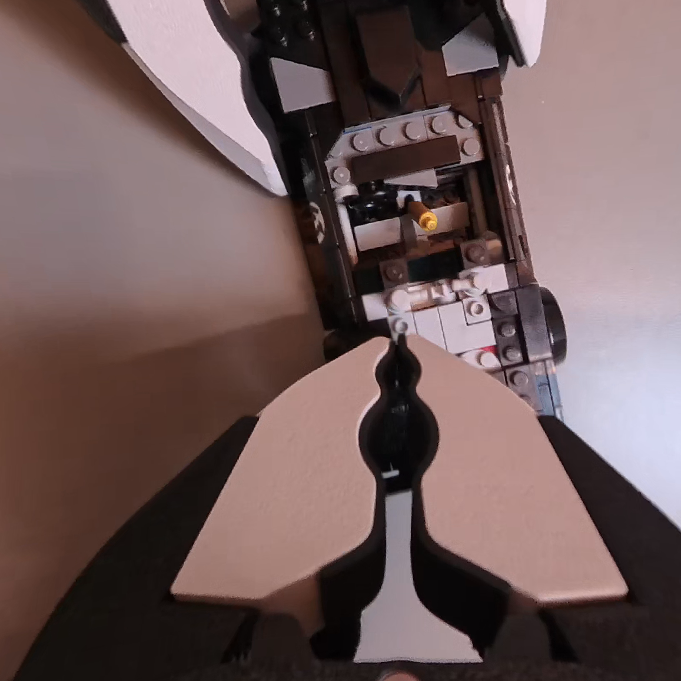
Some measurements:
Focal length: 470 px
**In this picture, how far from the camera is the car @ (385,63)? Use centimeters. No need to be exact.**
14cm from the camera.

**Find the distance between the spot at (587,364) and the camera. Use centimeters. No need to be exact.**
17cm, roughly.

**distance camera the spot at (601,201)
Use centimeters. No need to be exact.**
About 17cm from the camera.

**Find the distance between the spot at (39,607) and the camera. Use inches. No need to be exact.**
Close to 7in.

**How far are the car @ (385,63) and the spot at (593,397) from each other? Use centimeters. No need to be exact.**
13cm

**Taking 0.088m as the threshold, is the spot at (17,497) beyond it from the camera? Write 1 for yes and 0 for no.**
1

